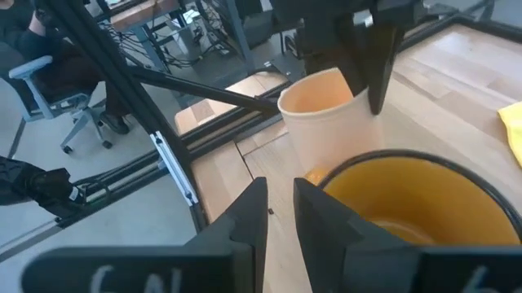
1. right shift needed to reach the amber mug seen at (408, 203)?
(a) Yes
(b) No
a
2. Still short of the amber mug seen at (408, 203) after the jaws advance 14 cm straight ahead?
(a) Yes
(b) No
b
